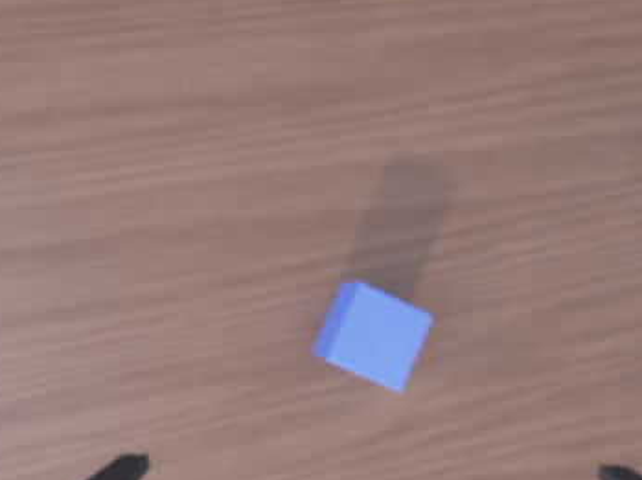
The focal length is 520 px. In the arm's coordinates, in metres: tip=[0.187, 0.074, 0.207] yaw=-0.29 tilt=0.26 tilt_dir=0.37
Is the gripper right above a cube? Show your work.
Cube: pixel (372, 333)
Spot straight below the gripper: (291, 376)
Offset right in the image ~ 0.033 m
Offset up in the image ~ 0.026 m
Image right, in the arm's axes = (cos(yaw), sin(yaw)) = (cos(-0.29), sin(-0.29)) = (0.958, -0.286)
Image up, in the arm's axes = (-sin(yaw), cos(yaw)) = (0.286, 0.958)
Move = offset right * image right + offset up * image up = 0.033 * (0.958, -0.286) + 0.026 * (0.286, 0.958) = (0.039, 0.015) m
Goal = tip + move = (0.187, 0.074) + (0.039, 0.015) = (0.226, 0.089) m
Distance to move = sqrt(0.039**2 + 0.015**2) = 0.042 m
Lined up (within 0.02 m)? 0.042 >= 0.02, so no
